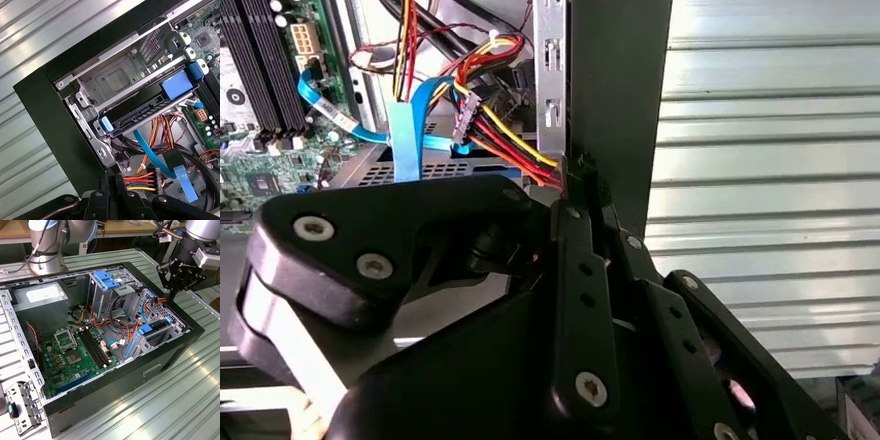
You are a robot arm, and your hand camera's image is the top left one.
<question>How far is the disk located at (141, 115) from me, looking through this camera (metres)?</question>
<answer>0.202 metres</answer>
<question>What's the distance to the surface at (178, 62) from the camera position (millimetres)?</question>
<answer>195 millimetres</answer>
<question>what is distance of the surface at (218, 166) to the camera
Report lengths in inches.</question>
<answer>12.1 inches</answer>
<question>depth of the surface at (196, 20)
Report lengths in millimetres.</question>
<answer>330 millimetres</answer>
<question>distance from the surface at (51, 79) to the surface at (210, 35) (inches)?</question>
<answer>11.9 inches</answer>
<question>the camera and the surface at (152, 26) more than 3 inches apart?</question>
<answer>yes</answer>
